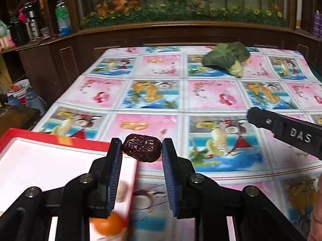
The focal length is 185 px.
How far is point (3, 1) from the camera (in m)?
1.441
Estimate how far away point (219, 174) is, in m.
0.226
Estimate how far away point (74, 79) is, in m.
1.554
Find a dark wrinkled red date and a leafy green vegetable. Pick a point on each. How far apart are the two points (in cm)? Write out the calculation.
Dark wrinkled red date: at (142, 148), depth ~ 11.5 cm
Leafy green vegetable: at (229, 56), depth ~ 44.7 cm
Offset in the image plane ~ 27.1 cm
Depth offset = 44.7 - 11.5 = 33.2 cm
Distance = sqrt(offset in the image plane**2 + depth offset**2) = sqrt(27.1**2 + 33.2**2) = 42.9 cm
